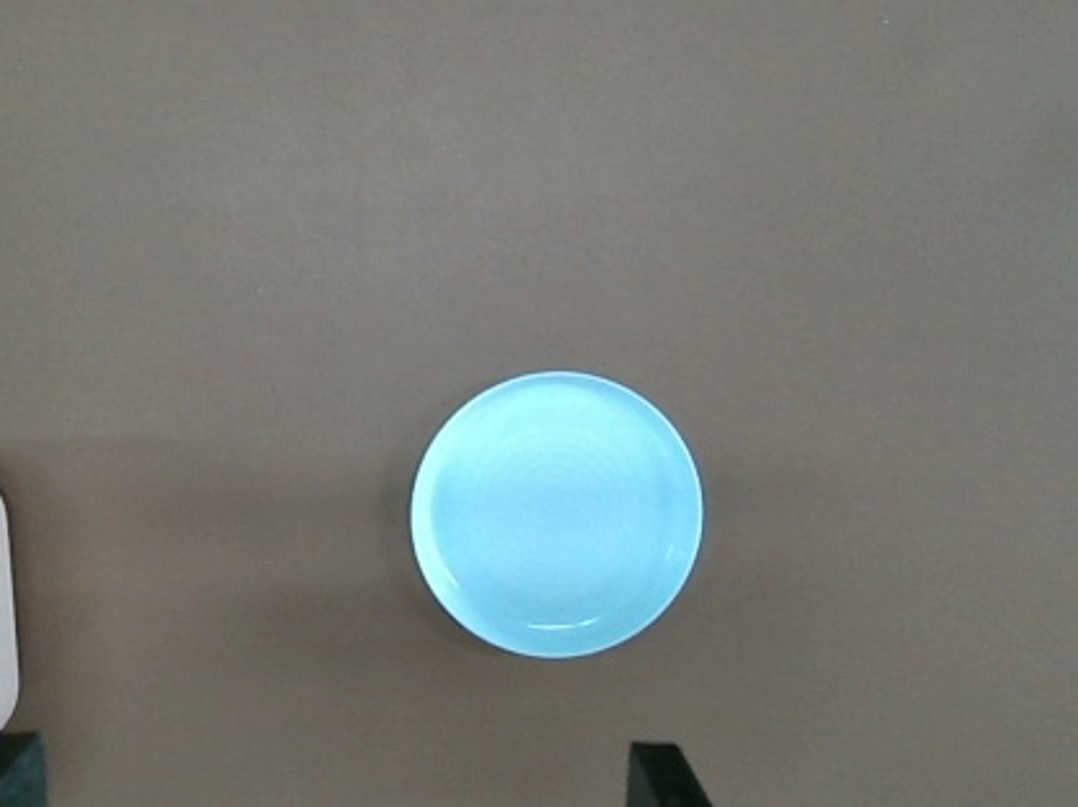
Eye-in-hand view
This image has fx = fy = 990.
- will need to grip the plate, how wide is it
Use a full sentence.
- The plate is approximately 182 mm in width.
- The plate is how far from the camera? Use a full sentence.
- The plate has a depth from the camera of 640 mm.
